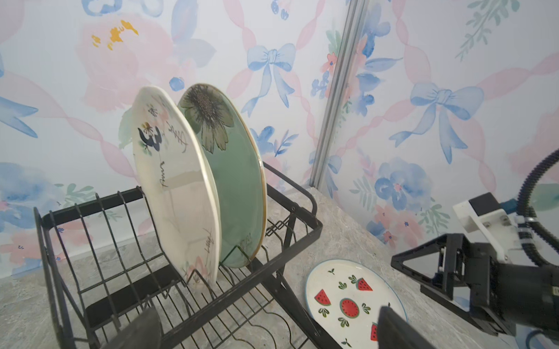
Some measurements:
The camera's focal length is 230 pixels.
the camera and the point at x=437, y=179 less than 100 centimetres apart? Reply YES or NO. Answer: YES
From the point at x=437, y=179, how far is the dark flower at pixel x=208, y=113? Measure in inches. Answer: 22.5 inches
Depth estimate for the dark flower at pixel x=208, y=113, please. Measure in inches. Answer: 10.2 inches
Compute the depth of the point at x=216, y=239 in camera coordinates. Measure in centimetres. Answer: 18.5 centimetres
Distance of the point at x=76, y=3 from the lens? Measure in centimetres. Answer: 36.1 centimetres
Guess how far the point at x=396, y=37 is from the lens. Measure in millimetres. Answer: 608 millimetres
